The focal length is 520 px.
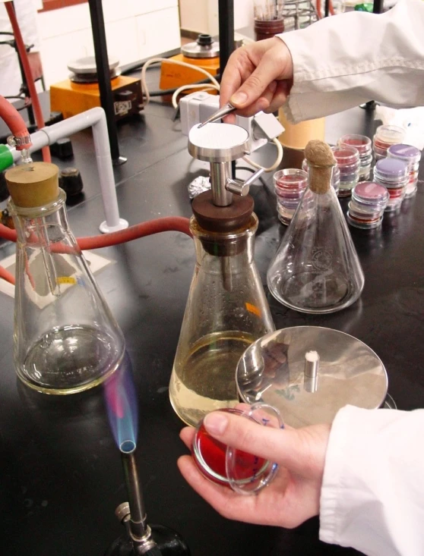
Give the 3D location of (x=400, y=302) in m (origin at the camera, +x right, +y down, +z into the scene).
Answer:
(0.23, 0.03, 0.65)

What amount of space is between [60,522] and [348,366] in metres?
0.27

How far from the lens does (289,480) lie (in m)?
0.37

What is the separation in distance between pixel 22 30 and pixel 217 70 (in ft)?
4.27

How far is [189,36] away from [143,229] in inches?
149

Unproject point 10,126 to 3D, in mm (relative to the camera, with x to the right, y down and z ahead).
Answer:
(-219, -165, 566)

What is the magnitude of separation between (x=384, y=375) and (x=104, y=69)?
75cm

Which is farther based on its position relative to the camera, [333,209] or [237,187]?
[333,209]

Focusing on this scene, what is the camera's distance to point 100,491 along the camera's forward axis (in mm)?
443

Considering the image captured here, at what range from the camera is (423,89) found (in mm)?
802

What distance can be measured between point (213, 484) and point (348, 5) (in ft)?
7.33

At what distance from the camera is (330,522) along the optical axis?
1.17 ft

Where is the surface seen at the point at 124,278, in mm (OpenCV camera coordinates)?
(-121, 0, 721)

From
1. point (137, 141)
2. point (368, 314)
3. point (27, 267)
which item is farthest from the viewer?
point (137, 141)

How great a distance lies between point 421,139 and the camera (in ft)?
3.47

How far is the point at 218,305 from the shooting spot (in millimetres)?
481

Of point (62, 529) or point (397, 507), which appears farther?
point (62, 529)

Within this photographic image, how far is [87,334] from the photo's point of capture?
22.6 inches

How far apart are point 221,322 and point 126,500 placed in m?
0.17

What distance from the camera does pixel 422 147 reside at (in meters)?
1.05

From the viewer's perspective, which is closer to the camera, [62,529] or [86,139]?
[62,529]

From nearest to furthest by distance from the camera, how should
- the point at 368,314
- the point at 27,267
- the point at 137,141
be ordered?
1. the point at 27,267
2. the point at 368,314
3. the point at 137,141

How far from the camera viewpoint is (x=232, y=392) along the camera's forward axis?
0.47 m
